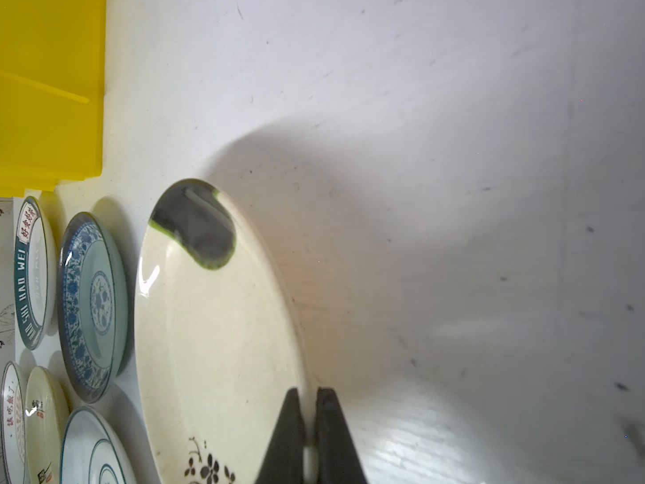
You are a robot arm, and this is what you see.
Looking through the camera, the spot at column 64, row 416 is about 30.3 cm away.
The spot at column 287, row 401 appears at a camera distance of 8.6 cm.
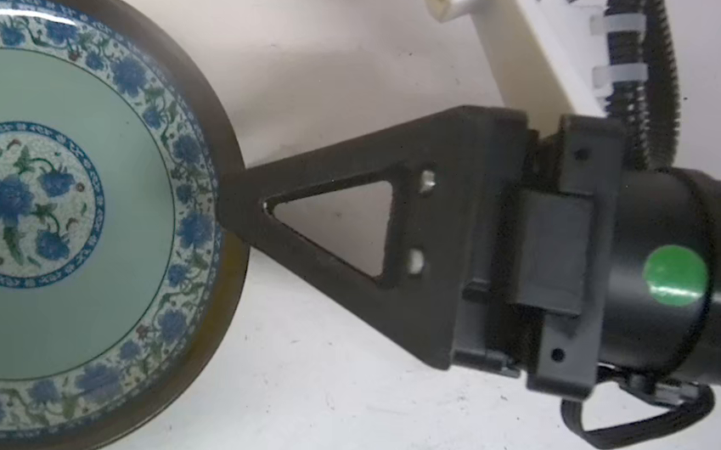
Looking through the camera, the spot at column 493, row 357 is about 16.4 cm away.
The spot at column 177, row 30 appears at a camera distance of 22.5 cm.
